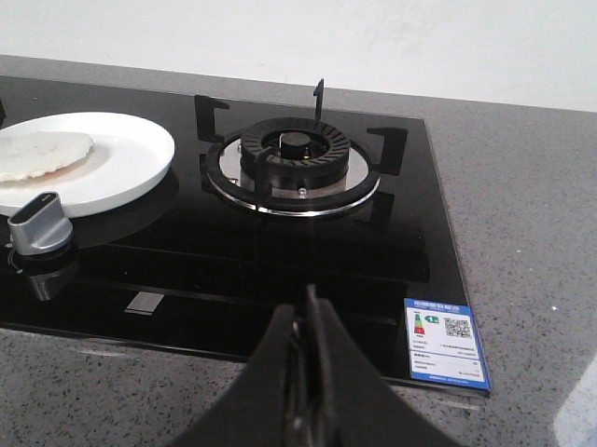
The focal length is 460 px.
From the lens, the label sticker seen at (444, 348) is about 297mm away.
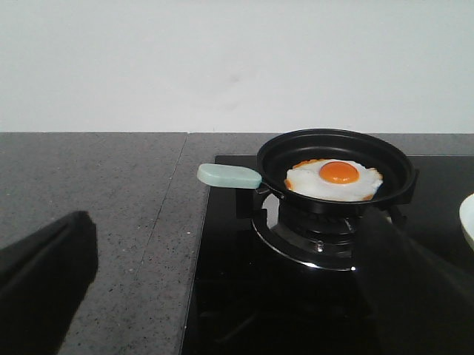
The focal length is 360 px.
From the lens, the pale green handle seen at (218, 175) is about 323mm away.
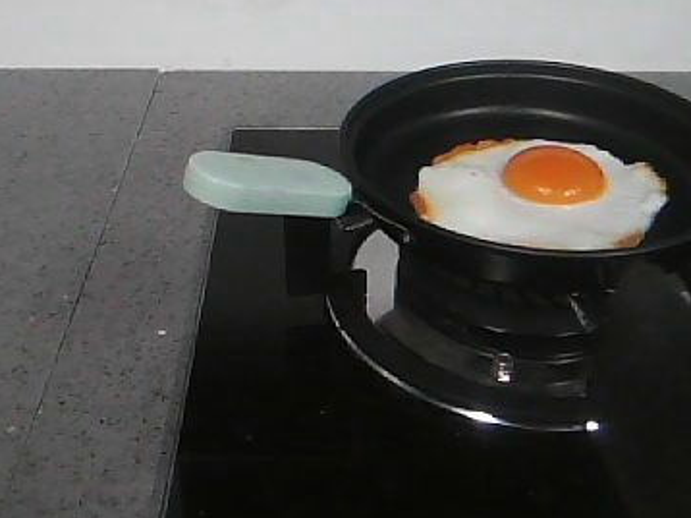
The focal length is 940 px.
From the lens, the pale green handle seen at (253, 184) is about 324mm away.
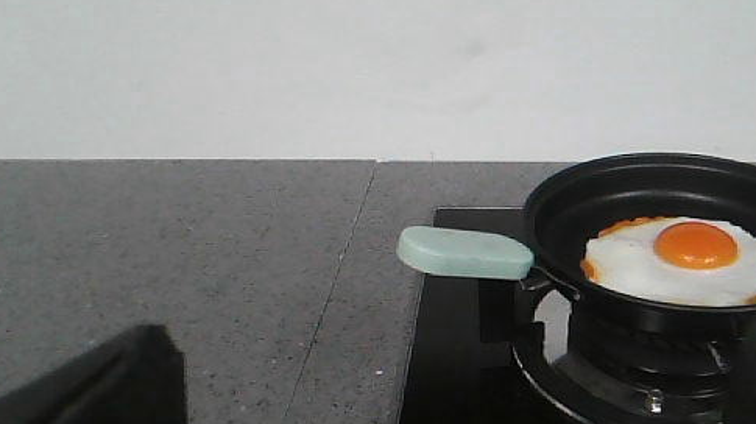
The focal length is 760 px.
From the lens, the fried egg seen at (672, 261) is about 392mm away.
